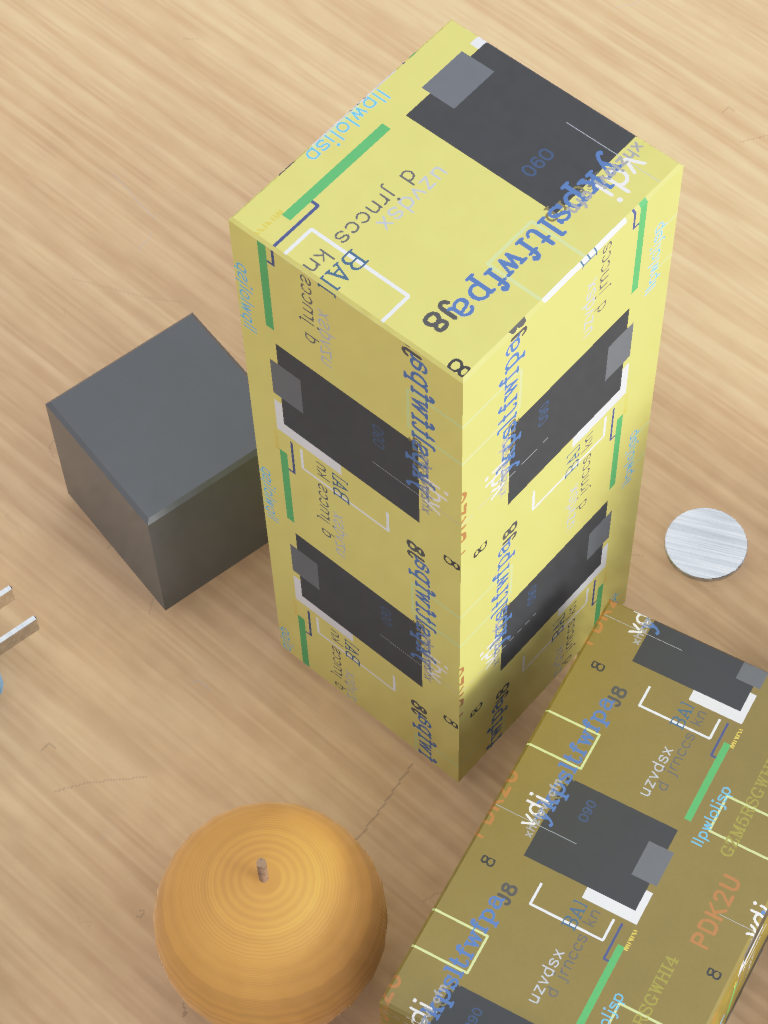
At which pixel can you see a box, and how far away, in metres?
(454, 386), 0.511 metres

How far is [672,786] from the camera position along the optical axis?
61.0 cm

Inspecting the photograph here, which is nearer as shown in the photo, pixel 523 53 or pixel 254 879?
pixel 254 879

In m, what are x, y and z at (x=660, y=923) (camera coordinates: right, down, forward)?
(0.068, 0.101, 0.592)

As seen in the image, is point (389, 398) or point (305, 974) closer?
point (389, 398)

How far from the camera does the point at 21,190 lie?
79.4cm

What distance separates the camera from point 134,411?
0.69 m

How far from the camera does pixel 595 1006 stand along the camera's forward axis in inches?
22.88

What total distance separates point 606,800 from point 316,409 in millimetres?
127

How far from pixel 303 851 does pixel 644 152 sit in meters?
0.20

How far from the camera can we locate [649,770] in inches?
24.12

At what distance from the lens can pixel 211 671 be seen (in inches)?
27.60

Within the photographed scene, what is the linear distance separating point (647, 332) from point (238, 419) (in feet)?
0.48

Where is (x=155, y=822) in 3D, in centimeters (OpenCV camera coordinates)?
(-6.4, 8.7, 67.7)

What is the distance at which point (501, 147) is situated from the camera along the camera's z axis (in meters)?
0.54

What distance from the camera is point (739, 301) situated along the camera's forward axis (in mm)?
765

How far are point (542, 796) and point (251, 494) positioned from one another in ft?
0.45

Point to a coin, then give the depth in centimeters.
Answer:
(705,544), 71.7 centimeters

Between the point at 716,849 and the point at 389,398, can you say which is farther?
the point at 716,849
